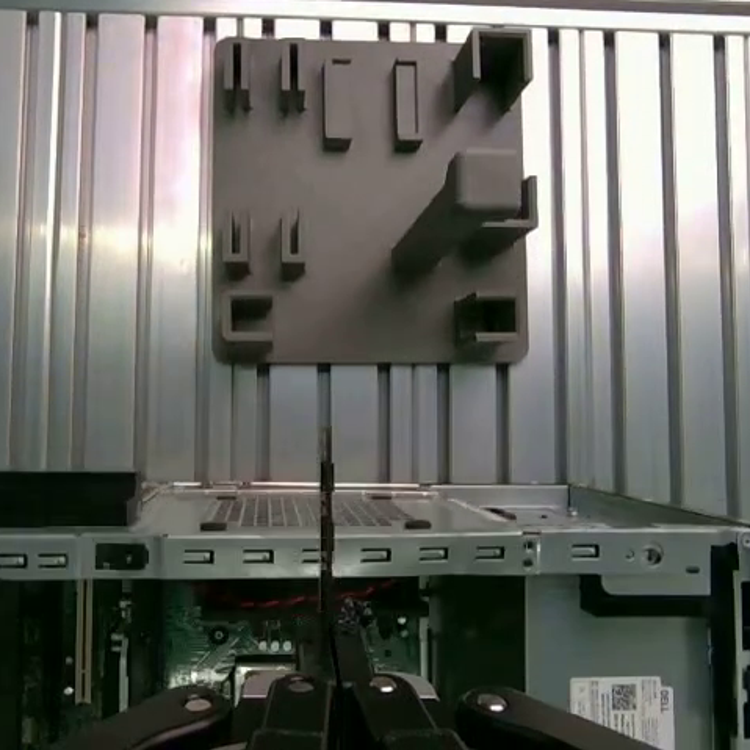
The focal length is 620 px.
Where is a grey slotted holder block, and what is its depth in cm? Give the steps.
Pixel: (373, 199)
Endpoints: (374, 43), (374, 362)
Size in pixels = 362 - 43 = 319 px
Actual size ≈ 21.6 cm
Distance = focal length * actual size / size in pixels = 620 * 21.6 / 319 = 42.0 cm
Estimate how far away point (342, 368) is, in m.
0.408
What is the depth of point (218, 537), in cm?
23.0
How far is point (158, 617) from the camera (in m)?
0.369
